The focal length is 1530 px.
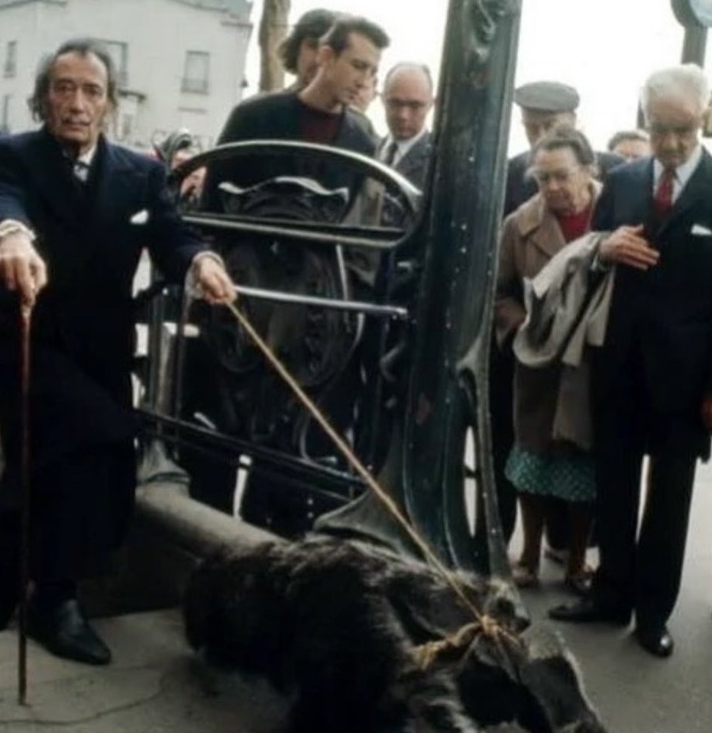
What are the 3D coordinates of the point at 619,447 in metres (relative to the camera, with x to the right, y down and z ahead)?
(0.91, 0.28, 5.27)

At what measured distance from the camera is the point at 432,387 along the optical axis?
440 cm

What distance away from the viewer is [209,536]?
16.1 feet

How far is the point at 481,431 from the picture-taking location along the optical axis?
175 inches

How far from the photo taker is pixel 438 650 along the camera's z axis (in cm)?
361

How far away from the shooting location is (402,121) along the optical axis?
6.43m

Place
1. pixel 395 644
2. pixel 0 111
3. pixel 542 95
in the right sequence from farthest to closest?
1. pixel 0 111
2. pixel 542 95
3. pixel 395 644

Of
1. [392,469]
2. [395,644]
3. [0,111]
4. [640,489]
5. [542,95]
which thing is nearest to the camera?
[395,644]

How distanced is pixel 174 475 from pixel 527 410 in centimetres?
137

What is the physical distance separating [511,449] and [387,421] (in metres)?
1.59

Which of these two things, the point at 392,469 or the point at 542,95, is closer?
the point at 392,469

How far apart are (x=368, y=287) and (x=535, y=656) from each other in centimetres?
163

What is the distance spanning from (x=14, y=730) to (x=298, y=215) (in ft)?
6.65

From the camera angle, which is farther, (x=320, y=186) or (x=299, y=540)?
(x=320, y=186)

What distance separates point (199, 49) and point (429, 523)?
191 ft

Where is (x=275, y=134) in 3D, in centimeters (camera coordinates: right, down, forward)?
(-30, -87, 570)

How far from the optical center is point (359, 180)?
207 inches

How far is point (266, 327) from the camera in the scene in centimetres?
518

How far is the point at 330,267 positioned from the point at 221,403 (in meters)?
0.79

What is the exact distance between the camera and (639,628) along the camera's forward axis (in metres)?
5.16

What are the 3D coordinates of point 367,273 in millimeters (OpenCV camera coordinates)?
(36, -304, 4989)

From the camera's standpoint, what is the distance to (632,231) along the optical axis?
5.17 m
